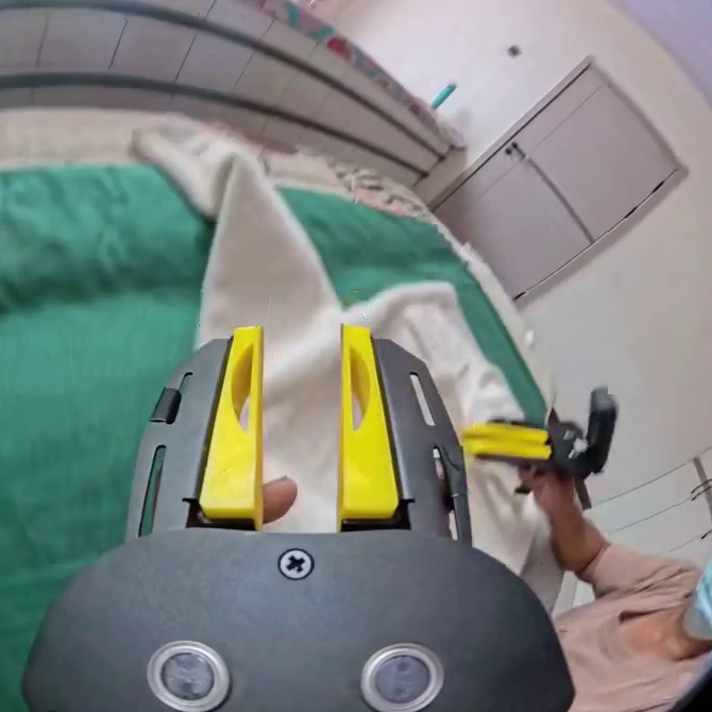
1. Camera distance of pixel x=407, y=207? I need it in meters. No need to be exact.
~1.06 m.
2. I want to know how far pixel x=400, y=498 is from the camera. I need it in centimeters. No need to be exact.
~7 cm.
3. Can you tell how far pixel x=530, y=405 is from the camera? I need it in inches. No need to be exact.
~37 in.
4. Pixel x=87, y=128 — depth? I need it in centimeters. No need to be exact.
~28 cm.
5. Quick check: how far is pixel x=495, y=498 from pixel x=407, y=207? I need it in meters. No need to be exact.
~1.00 m.
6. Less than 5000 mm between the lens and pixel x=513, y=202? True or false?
True.
